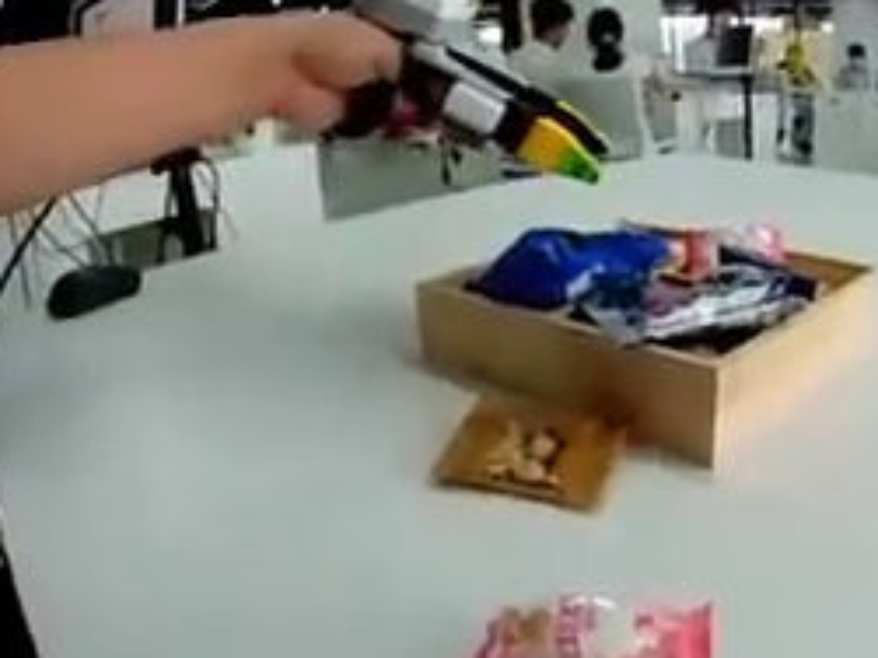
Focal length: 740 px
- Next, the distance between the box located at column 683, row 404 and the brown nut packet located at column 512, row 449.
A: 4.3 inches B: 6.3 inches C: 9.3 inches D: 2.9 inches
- D: 2.9 inches
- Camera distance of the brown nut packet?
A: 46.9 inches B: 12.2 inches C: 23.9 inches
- B: 12.2 inches
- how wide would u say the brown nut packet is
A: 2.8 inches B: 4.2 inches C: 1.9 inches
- A: 2.8 inches
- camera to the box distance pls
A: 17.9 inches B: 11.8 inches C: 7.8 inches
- B: 11.8 inches
